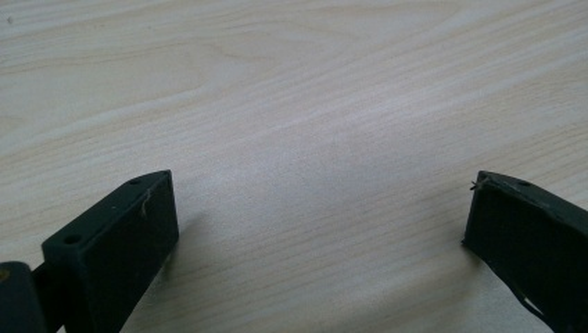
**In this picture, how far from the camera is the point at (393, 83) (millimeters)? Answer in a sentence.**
The distance from the camera to the point at (393, 83) is 129 millimeters.

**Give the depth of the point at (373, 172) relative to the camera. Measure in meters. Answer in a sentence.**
Measured from the camera, the point at (373, 172) is 0.113 meters away.

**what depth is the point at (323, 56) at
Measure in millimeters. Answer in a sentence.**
Relative to the camera, the point at (323, 56) sits at a depth of 136 millimeters.

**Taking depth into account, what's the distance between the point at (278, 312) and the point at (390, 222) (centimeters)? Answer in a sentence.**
Taking depth into account, the point at (278, 312) and the point at (390, 222) are 4.8 centimeters apart.

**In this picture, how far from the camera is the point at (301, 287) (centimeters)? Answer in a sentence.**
The range from the camera to the point at (301, 287) is 9.7 centimeters.

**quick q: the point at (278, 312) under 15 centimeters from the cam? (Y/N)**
Y

